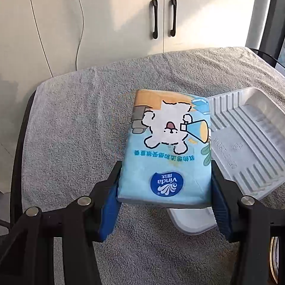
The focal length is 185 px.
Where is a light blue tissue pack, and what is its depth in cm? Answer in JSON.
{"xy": [168, 148], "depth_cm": 10.2}
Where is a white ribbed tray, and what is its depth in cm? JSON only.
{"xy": [262, 136], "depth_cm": 30.2}
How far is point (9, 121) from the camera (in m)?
0.518
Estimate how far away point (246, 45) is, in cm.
71.0
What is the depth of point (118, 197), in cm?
8.8
